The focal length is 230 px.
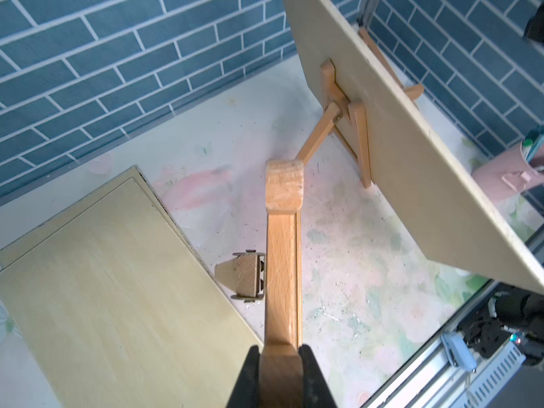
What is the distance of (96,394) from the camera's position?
38.1 cm

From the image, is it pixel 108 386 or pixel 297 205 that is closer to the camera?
pixel 297 205

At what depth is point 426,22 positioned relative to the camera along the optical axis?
1.957ft

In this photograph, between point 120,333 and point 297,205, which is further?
point 120,333

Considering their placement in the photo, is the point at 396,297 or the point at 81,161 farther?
the point at 81,161

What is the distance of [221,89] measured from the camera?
618 mm

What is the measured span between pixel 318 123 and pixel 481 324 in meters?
0.492

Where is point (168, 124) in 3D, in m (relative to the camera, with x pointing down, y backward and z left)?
(-0.177, -0.571, 0.248)

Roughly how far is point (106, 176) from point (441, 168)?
605mm

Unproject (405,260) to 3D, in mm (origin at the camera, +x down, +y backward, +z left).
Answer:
(117, -480, -290)

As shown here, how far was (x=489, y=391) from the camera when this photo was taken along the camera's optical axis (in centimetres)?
39.7

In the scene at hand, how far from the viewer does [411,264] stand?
478 millimetres

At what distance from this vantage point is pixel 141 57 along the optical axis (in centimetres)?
47.8

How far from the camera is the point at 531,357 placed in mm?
420

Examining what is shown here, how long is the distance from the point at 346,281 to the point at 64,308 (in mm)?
541

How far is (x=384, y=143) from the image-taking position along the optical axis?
0.959 ft

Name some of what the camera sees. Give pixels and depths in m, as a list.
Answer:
- standing easel (358,134): 0.334 m

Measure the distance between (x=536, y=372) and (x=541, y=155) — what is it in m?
0.410
